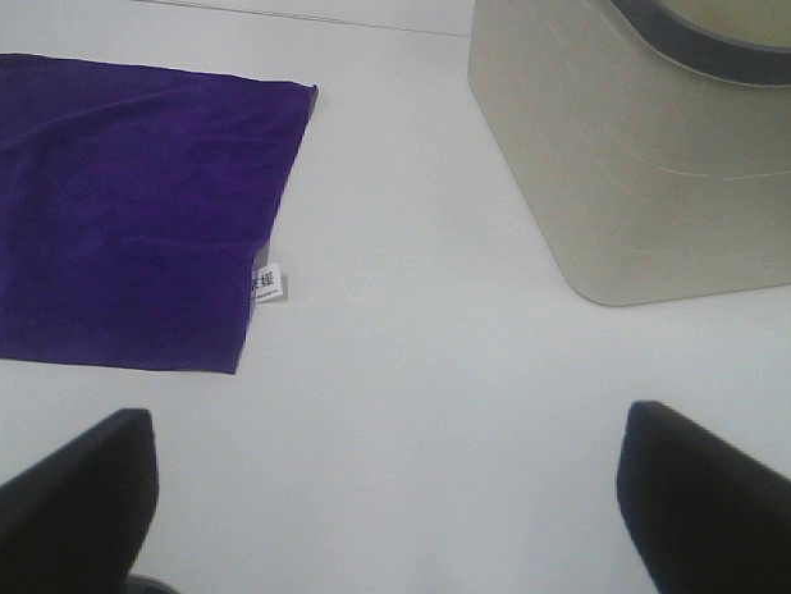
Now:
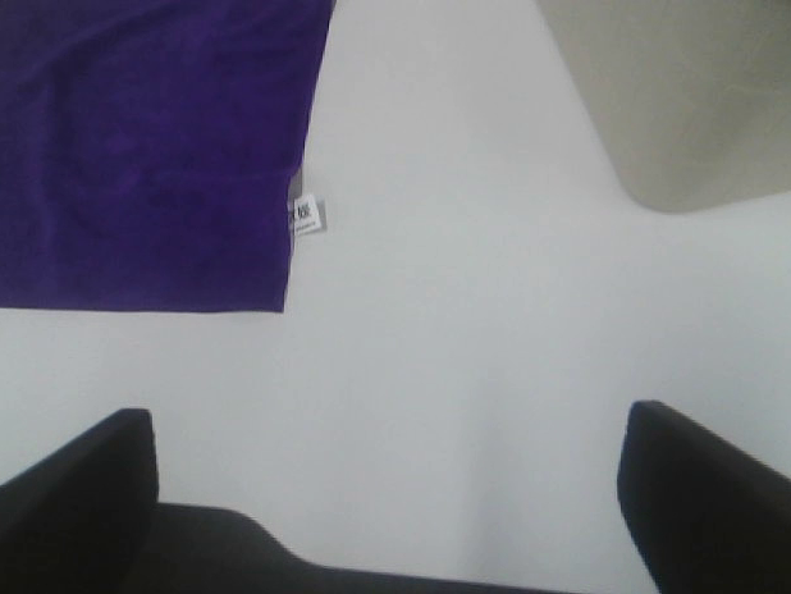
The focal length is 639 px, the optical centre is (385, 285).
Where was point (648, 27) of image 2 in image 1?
[588, 122]
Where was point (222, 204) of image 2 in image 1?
[185, 269]
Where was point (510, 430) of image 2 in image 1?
[459, 500]
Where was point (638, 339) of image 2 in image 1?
[586, 416]
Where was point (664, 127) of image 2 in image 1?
[605, 210]
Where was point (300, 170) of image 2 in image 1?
[266, 245]
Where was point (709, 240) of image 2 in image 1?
[649, 330]
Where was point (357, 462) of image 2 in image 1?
[299, 527]
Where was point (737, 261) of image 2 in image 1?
[676, 350]
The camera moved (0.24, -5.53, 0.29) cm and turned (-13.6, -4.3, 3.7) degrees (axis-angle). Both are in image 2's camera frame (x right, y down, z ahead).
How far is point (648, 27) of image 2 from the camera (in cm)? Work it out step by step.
In image 1: (588, 122)
Lens distortion: small
Corrected for the turn = (588, 122) rotated by (13.6, 4.3, -3.7) degrees = (648, -78)
Parallax in y = -78 − 27 = -105 px
Pixels from centre = -78 − 285 = -363 px
Depth = (focal length × move down − pixels from centre × move ahead) / parallax = (639 × (-5.53) − (-363) × 0.29) / (-105) = (-3533.67 − (-105.27)) / (-105) = -3428.4 / (-105) = 32.7 cm
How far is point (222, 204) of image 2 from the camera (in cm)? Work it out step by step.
In image 1: (185, 269)
Lens distortion: small
Corrected for the turn = (185, 269) rotated by (13.6, 4.3, -3.7) degrees = (226, 127)
Parallax in y = 127 − 204 = -77 px
Pixels from centre = 127 − 285 = -158 px
Depth = (focal length × move down − pixels from centre × move ahead) / parallax = (639 × (-5.53) − (-158) × 0.29) / (-77) = (-3533.67 − (-45.82)) / (-77) = -3487.85 / (-77) = 45.3 cm
